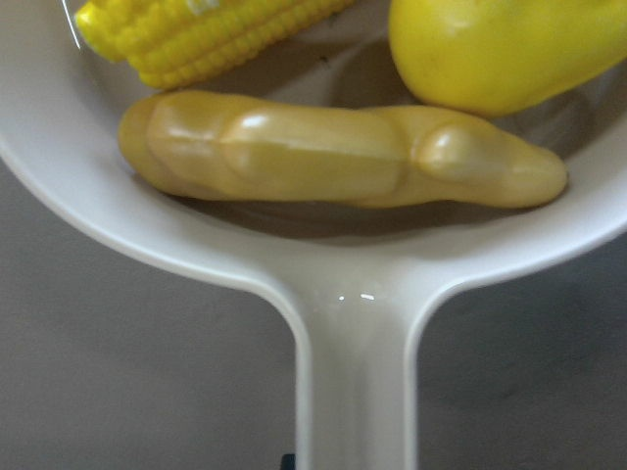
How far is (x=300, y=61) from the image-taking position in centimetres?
17.5

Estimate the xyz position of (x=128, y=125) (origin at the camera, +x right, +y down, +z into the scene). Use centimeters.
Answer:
(-5.5, -3.3, 13.4)

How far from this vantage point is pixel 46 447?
0.659 feet

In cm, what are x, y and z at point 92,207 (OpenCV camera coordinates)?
(-6.0, -0.8, 12.3)

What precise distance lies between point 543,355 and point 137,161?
188mm

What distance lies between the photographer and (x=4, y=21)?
141 millimetres

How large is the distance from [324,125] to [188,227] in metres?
0.050

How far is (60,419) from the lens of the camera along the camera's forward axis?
0.662 feet

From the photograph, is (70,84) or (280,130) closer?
(280,130)

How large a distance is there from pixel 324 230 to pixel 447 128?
0.054 metres

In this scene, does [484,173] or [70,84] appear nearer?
[484,173]

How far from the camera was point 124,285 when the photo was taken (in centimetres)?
20.4

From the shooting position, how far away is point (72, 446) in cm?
20.1

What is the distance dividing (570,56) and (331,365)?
0.106 m

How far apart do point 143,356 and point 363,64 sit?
15.6 cm

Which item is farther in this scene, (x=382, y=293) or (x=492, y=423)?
(x=492, y=423)

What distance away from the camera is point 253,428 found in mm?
203

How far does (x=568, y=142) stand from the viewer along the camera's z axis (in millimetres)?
157

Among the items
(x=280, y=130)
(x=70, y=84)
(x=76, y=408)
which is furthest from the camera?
(x=76, y=408)

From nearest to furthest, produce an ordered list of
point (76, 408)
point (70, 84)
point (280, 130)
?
point (280, 130) < point (70, 84) < point (76, 408)

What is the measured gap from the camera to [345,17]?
17.4 cm

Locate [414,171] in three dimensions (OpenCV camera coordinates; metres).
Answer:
(0.028, -0.018, 0.128)

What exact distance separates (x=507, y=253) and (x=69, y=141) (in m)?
0.131
